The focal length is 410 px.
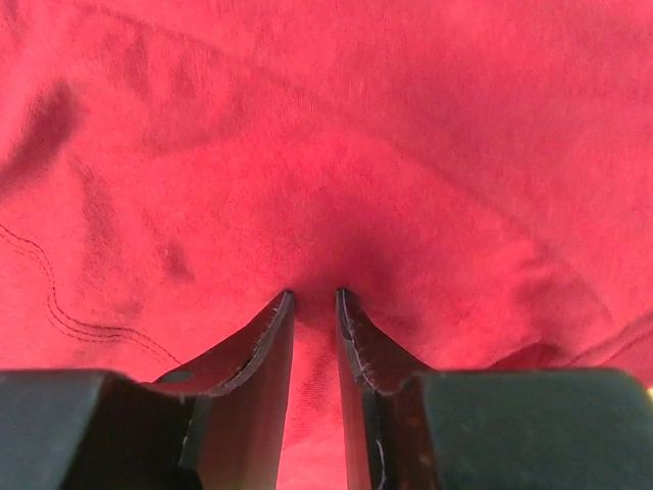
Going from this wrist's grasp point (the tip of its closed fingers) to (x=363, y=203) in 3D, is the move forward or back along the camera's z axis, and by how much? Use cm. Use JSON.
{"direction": "back", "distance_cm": 2.2}

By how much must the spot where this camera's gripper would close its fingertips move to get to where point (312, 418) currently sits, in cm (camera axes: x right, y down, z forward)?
(-0.1, 5.2, 2.0)

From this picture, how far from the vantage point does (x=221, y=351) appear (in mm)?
90

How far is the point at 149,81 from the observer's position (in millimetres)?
116

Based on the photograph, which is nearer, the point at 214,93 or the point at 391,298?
the point at 214,93

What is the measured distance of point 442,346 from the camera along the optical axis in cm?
15.2

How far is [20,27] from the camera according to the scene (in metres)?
0.111

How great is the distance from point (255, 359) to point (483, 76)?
9.4 cm

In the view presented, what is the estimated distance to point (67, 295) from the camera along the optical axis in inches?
5.99

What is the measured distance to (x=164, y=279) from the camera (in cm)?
14.7

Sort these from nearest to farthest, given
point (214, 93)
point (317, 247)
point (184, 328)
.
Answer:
point (214, 93) → point (317, 247) → point (184, 328)

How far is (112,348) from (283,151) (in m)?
0.111

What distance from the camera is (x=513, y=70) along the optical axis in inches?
4.24

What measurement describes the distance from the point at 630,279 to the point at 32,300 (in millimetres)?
221

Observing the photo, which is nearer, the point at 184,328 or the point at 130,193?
the point at 130,193

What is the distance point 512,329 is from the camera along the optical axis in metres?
0.146

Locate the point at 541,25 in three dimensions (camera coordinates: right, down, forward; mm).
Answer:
(54, -56, 101)

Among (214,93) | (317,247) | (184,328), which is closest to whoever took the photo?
(214,93)

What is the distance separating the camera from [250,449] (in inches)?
3.21

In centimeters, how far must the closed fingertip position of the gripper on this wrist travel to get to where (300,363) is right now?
2.9

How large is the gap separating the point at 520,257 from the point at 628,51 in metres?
0.063

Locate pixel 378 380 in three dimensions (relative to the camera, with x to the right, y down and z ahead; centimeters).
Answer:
(0.9, 2.3, 7.0)

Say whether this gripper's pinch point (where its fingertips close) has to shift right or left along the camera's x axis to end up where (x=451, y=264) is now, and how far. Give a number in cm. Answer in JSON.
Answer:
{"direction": "right", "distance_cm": 4.6}

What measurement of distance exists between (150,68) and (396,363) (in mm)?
104

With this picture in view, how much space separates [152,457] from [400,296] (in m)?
0.106

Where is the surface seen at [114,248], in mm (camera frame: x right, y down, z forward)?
(-75, 0, 141)
